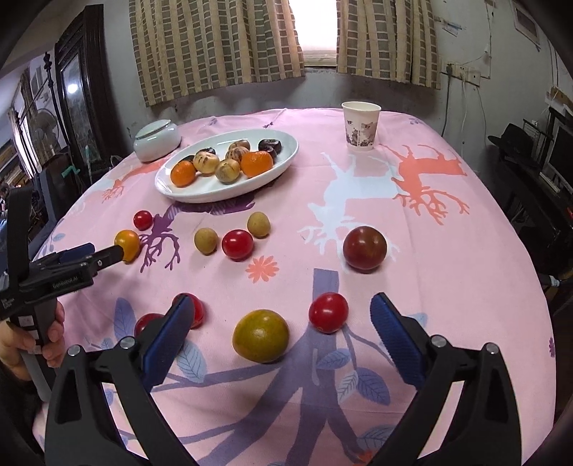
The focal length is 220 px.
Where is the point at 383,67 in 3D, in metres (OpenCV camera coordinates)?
(0.393, -0.657, 0.622)

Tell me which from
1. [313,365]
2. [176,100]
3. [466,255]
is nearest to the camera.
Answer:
[313,365]

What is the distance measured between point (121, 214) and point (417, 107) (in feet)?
3.976

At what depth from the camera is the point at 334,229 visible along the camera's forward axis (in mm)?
239

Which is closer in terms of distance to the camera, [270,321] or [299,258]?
[270,321]

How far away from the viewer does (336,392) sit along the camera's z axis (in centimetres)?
12.4

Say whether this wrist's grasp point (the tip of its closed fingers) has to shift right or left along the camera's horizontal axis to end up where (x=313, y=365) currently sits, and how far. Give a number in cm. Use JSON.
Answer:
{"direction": "right", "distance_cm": 2.1}

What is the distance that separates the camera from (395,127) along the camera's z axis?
441 millimetres

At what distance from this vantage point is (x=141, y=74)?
0.805 meters

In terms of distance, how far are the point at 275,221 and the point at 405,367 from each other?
0.701ft

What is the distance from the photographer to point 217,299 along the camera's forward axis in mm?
193

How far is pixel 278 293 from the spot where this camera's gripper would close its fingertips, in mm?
65

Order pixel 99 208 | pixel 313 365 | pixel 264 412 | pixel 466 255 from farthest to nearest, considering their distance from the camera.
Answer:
pixel 99 208
pixel 466 255
pixel 313 365
pixel 264 412

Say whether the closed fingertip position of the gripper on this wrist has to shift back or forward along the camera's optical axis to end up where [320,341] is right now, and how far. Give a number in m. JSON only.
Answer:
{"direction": "forward", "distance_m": 0.027}

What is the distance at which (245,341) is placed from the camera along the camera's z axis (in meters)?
0.134

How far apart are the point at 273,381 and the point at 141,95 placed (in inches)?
62.79

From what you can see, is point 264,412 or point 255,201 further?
point 255,201

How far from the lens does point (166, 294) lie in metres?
0.201

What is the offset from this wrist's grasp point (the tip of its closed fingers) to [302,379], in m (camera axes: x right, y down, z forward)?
(0.013, 0.069, 0.006)

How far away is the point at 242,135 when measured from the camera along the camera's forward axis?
0.435 metres

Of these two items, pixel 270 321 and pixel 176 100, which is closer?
pixel 270 321

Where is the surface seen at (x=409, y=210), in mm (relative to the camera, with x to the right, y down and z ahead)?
(153, -29, 237)

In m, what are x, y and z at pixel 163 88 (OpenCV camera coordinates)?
(-0.646, -0.782, 0.857)

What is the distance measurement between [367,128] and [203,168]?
29.0 cm

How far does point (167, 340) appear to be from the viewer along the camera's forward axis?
74 mm

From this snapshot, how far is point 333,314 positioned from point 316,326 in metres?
0.016

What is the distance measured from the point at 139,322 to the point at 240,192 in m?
0.195
